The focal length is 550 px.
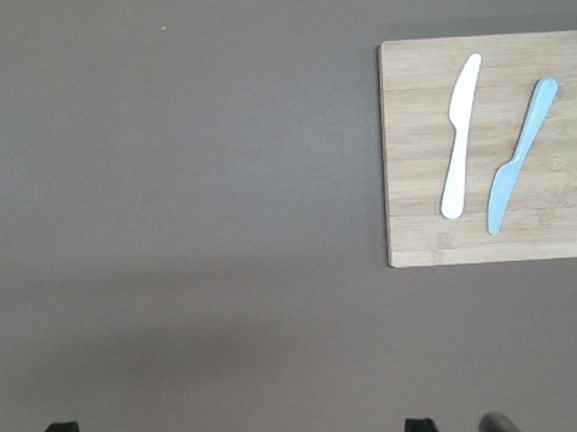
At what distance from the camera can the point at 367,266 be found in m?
0.597

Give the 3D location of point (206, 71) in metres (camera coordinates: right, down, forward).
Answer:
(-0.088, -0.154, 0.586)

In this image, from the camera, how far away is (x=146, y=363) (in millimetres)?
597

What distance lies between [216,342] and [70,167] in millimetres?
246

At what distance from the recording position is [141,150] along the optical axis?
588 millimetres

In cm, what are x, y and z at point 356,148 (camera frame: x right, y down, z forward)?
(7.3, -7.3, 59.2)

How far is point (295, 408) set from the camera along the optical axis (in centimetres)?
60.1

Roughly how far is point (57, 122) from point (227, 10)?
0.715 feet

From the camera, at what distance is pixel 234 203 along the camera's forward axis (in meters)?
0.592

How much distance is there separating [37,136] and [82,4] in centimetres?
14.9

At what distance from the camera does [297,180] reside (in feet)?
1.942

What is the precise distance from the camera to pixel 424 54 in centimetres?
57.9

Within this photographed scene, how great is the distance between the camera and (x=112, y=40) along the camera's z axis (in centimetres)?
58.3

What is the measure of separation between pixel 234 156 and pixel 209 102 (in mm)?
63

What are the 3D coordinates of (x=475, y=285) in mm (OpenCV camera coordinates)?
(204, 76, 599)

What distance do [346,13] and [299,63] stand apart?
0.072 m

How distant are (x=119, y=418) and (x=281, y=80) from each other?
41.1cm

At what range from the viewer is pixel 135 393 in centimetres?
59.8
